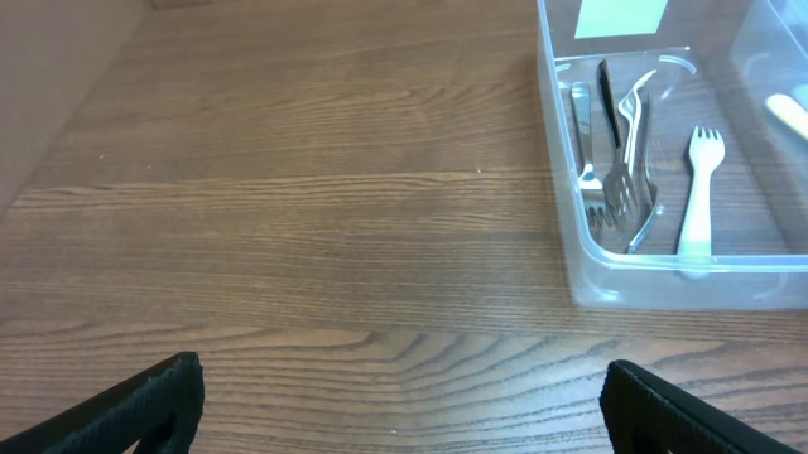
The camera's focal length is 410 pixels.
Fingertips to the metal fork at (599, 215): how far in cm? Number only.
30.4
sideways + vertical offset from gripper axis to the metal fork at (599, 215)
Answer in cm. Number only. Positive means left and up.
-16.5, -7.0
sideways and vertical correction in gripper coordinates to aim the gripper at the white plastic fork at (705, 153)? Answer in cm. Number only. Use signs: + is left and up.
-26.1, -2.4
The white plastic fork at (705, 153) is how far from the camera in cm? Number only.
35.3
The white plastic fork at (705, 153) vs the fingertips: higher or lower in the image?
higher
